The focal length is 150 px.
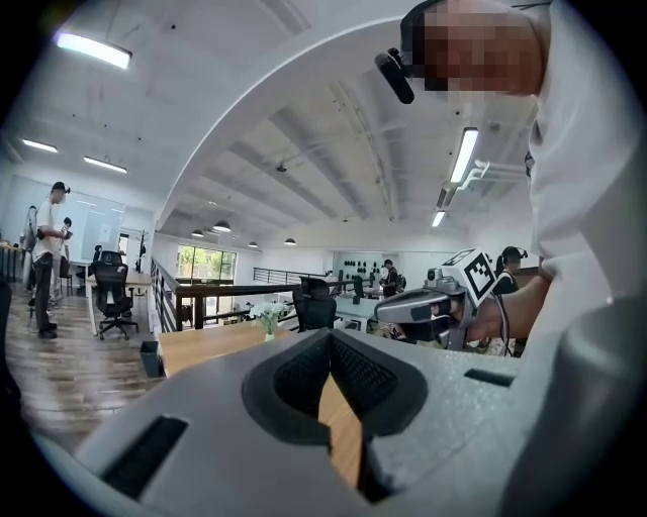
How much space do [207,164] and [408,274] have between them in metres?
6.10

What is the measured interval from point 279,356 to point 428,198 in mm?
5092

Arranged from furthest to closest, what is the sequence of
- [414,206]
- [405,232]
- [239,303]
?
[239,303], [405,232], [414,206]

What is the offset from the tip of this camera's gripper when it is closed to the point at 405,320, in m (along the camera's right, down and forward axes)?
(0.106, 0.038, 0.082)

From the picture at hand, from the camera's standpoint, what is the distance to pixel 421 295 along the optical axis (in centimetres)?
21.9

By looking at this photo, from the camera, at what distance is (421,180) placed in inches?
121.79

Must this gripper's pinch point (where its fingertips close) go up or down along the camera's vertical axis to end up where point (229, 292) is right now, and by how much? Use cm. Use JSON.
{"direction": "down", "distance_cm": 24.3}

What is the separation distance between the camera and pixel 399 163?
2.72m

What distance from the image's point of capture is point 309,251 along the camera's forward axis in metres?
6.27

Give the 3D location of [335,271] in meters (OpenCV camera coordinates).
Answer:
(0.415, 0.606, 6.158)

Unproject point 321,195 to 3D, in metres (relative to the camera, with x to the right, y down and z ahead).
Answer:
(-0.098, -2.041, 4.895)

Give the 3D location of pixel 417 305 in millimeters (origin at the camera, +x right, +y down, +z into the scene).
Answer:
(129, 69, 189)

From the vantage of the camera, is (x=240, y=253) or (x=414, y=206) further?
(x=240, y=253)

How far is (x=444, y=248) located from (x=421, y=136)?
14.045 ft

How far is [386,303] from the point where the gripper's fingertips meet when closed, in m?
0.15

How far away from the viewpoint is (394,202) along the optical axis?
4201 mm

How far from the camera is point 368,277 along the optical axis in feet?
19.06

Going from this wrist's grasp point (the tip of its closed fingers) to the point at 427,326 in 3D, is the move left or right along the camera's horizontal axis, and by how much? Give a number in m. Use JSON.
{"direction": "right", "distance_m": 0.152}

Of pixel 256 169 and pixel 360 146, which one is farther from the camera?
pixel 256 169

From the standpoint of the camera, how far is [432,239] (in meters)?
4.94

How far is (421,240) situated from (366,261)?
7.248ft

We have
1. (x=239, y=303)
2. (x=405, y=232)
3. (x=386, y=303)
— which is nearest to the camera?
(x=386, y=303)

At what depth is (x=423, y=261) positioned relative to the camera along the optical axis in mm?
5038

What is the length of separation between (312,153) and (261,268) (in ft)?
18.00

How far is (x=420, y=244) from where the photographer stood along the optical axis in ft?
16.74

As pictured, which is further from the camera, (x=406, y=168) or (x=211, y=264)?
(x=211, y=264)

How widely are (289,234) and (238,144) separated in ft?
13.99
